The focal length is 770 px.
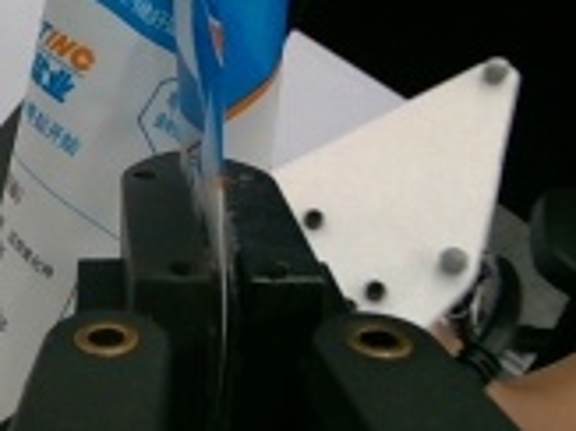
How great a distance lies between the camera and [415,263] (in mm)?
180

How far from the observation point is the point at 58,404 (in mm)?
63

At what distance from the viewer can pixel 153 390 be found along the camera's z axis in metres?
0.07

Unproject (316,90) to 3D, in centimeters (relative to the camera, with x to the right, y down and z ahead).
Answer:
(1.7, -8.6, 54.3)

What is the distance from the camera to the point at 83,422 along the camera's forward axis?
0.06 meters

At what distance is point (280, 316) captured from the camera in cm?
8.3

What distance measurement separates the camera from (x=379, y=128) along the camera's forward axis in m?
0.20

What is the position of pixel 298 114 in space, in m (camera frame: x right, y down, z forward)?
(0.005, -0.066, 0.513)

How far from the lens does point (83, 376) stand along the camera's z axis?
67 mm

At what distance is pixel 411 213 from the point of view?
0.610 feet

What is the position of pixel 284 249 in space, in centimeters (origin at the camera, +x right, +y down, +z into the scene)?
(-0.1, 0.4, 9.0)

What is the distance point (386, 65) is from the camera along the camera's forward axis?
2.385 feet
